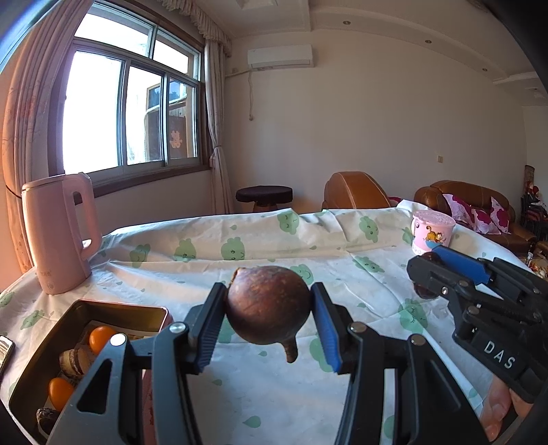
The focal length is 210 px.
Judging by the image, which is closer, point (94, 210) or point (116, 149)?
point (94, 210)

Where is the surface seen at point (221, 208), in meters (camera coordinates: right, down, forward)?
(-0.534, -0.294, 2.338)

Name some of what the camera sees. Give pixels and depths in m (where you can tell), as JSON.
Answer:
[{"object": "pink kettle", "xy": [57, 233]}, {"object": "table", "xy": [274, 393], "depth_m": 0.142}, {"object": "metal box", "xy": [41, 370]}, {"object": "round brown fruit", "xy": [267, 305], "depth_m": 0.095}]

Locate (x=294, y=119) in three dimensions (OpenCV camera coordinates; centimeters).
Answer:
(31.6, -135.5, 219.7)

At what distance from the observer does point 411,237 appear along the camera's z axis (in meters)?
0.411

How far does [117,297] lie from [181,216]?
167.6 centimetres

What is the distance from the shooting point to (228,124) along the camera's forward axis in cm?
233.0

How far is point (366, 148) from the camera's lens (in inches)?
84.30

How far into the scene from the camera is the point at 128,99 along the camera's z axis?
3.474 feet

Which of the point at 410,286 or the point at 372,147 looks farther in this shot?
the point at 372,147

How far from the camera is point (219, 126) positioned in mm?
2074

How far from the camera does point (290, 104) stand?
2.138 metres

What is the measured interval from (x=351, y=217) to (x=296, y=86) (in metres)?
2.364

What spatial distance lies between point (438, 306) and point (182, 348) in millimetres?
314

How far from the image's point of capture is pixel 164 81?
1.340m

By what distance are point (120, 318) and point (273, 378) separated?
0.614 ft

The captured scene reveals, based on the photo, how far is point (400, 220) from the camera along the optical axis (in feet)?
1.429

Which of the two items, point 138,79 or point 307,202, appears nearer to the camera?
point 138,79
